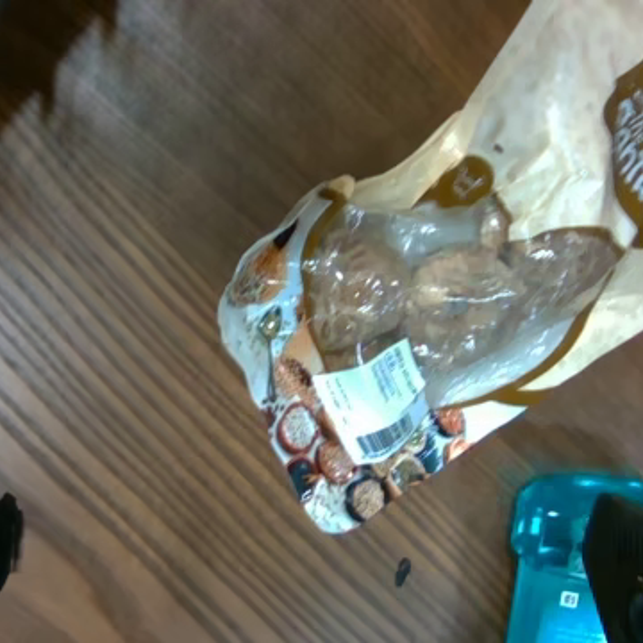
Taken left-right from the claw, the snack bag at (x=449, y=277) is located 0.054 m right.
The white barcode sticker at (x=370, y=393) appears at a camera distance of 0.215 m.
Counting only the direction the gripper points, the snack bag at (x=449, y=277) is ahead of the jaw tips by 0.123 m.
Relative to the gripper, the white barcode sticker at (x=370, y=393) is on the right.
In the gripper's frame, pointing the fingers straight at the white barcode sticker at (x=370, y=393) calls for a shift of 0.027 m right and 0.046 m down.
